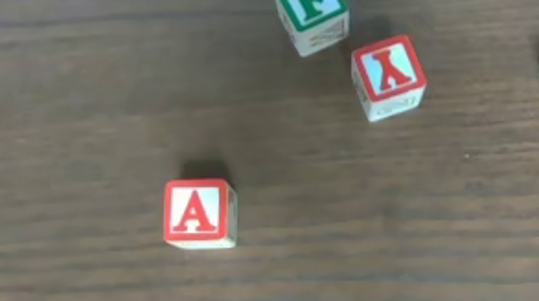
To carry something from the red-lettered cube near 201,211 over to the green-faced cube near 311,0, which direction in the camera image does the arm travel, right or left? -> right
If some code reports x(the green-faced cube near 311,0) < x(the red-lettered cube near 201,211) for this photo, which way across the image, left or right, does its x-axis run? -> left
With image rows numbered from the top starting at zero, is the row number of the green-faced cube near 311,0 smaller than that of the red-lettered cube near 201,211? -> yes
